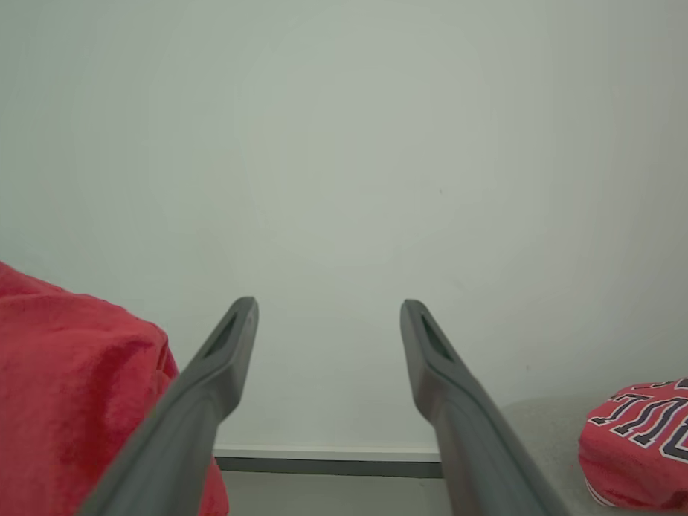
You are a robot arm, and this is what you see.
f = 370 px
the surface at (x=1, y=131) depth ... 28 inches.
the surface at (x=23, y=66) z-depth ... 27 inches.
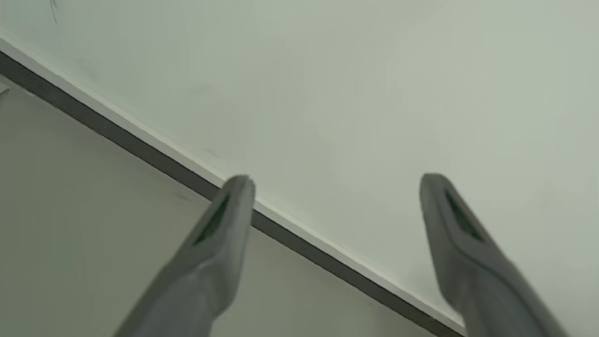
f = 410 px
the surface at (x=401, y=118) depth ... 27 inches.
the surface at (x=423, y=62) z-depth ... 25 inches.
